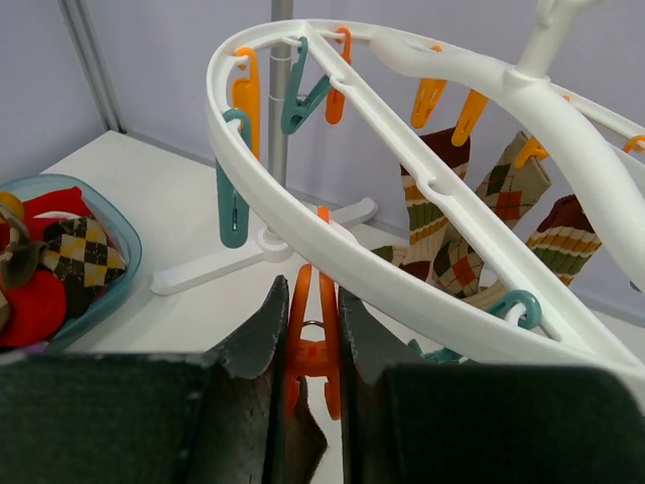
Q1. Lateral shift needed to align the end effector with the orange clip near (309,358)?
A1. left by 0.1 centimetres

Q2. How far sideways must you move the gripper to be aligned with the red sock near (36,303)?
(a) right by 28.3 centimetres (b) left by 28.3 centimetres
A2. (b)

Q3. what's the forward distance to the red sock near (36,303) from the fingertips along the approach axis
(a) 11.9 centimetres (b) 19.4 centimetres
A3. (a)

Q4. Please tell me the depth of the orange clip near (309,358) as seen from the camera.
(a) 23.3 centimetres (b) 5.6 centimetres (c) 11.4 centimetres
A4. (c)

